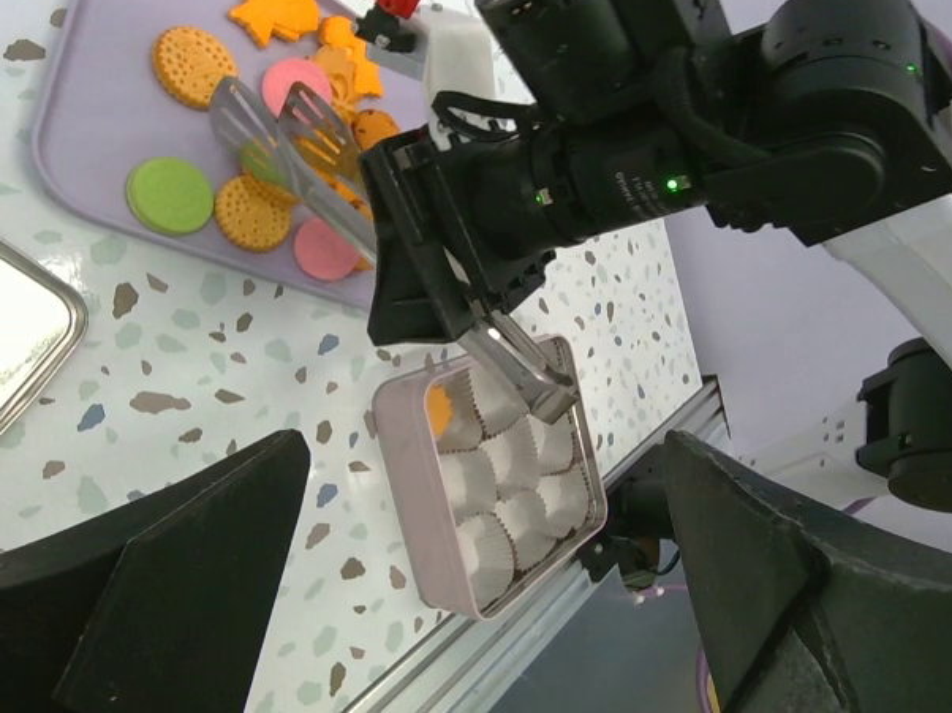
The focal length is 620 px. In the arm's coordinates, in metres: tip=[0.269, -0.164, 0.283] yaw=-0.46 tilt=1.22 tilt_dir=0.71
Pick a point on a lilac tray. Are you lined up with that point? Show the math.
Lilac tray: at (106, 119)
Where the gripper would land if lowered vertically: (125, 451)
Gap right in the picture ≈ -0.031 m
Gap up in the picture ≈ 0.180 m
Picture right, in the arm's axes = (cos(yaw), sin(yaw)) = (cos(-0.46), sin(-0.46)) = (0.896, -0.444)
Picture up, in the arm's axes = (-sin(yaw), cos(yaw)) = (0.444, 0.896)
Move = gap right × picture right + gap up × picture up = -0.031 × (0.896, -0.444) + 0.180 × (0.444, 0.896) = (0.052, 0.175) m
Target = tip + move = (0.269, -0.164) + (0.052, 0.175) = (0.321, 0.011) m
Distance to move = √(0.052² + 0.175²) = 0.183 m
Lined up (within 0.02 m)? 0.183 ≥ 0.02, so no
